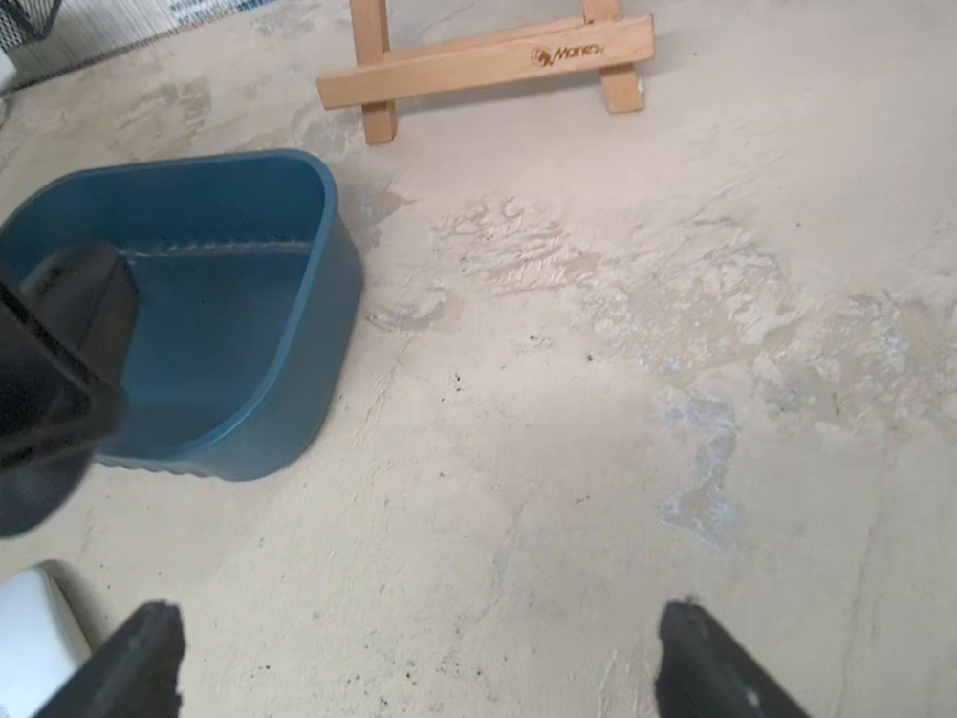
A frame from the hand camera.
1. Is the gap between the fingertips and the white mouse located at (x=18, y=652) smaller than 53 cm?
Yes.
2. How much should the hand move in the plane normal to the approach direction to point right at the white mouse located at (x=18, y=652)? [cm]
You'd move 17.9 cm left and 17.9 cm down.
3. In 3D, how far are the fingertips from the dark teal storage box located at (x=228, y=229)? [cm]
Around 34.8 cm, I'd say.
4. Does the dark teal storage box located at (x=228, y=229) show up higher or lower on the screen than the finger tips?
In the image, the dark teal storage box located at (x=228, y=229) appears higher than the finger tips.
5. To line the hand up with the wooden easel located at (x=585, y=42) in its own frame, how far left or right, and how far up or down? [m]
Go 0.084 m right and 0.041 m up.
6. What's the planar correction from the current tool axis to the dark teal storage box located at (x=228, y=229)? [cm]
You'd move 12.4 cm left and 7.0 cm down.
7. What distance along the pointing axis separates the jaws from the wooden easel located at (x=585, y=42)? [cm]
Roughly 28.9 cm ahead of the tips.
